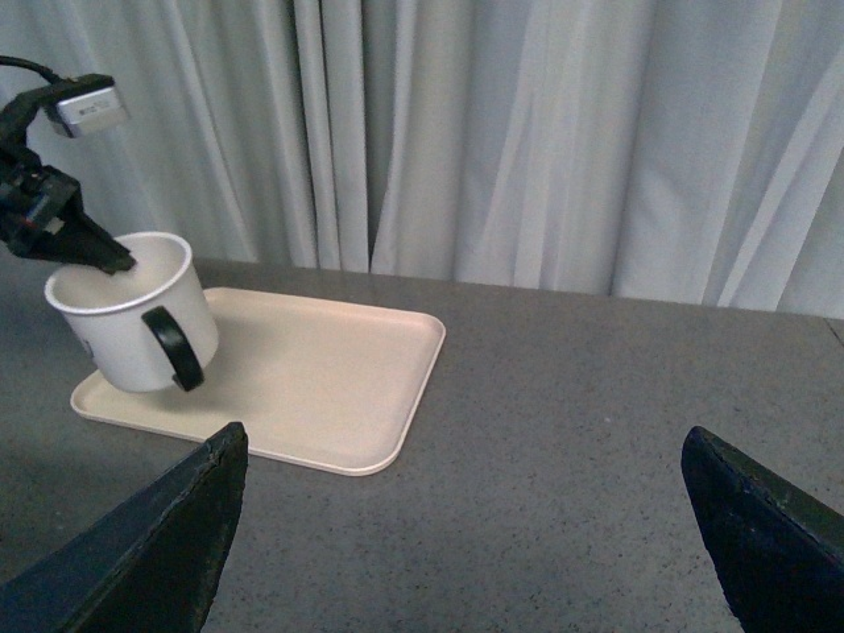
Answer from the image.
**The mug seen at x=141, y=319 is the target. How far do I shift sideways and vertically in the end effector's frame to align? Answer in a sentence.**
The in-plane displacement from the gripper axis to the mug seen at x=141, y=319 amounts to 20.2 cm left and 10.8 cm down.

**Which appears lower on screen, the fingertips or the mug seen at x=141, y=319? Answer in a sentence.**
In the picture, the fingertips appear lower than the mug seen at x=141, y=319.

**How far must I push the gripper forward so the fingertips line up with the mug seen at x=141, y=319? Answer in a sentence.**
Depth-wise, along the approach, the mug seen at x=141, y=319 lies in front of the fingers by 23.5 cm.

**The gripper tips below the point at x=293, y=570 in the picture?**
No.

